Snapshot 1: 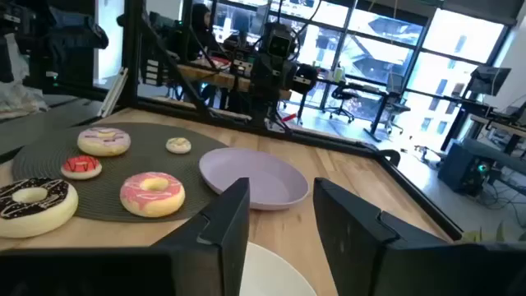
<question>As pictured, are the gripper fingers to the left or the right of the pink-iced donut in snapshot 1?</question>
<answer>right</answer>
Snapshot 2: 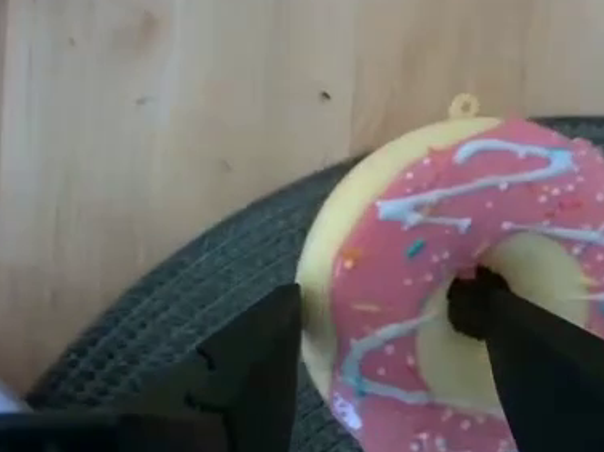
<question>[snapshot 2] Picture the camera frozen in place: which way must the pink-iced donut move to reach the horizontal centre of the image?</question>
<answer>left</answer>
